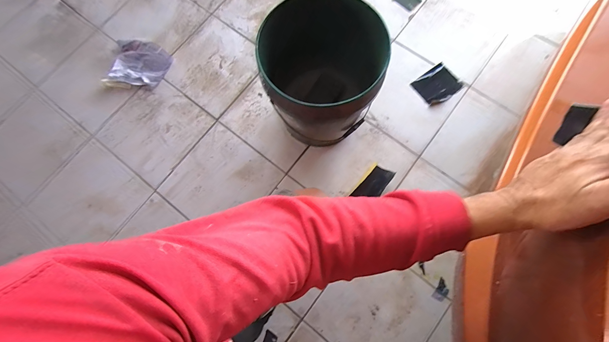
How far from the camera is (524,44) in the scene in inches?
35.67

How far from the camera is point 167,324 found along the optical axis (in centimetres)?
16.8

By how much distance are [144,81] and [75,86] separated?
0.921ft

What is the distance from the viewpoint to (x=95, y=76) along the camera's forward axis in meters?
0.961

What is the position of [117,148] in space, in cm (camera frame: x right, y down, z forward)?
(-63.2, -7.7, 90.6)

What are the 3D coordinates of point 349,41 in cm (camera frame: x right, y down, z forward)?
(11.2, -32.2, 66.2)

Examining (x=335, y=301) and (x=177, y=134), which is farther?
(x=177, y=134)

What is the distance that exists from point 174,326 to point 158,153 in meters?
0.843

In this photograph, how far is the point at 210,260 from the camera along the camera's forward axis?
220 millimetres

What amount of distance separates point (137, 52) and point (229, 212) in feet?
3.234

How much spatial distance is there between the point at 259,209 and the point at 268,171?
54.4 centimetres

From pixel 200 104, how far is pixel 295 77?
0.394 m

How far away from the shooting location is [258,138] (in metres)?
0.889

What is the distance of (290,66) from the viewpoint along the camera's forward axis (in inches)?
27.25

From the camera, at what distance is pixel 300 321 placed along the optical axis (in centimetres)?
76.0

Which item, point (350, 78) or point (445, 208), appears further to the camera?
point (350, 78)

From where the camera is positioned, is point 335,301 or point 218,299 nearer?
point 218,299

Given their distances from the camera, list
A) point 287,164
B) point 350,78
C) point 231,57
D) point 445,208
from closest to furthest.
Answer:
point 445,208, point 350,78, point 287,164, point 231,57

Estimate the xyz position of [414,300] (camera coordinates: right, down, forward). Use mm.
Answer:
(313, 368, 761)

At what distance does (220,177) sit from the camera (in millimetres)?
866

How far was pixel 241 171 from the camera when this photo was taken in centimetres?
86.3

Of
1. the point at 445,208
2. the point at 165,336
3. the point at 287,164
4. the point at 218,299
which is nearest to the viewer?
the point at 165,336

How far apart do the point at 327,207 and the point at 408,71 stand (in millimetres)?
763
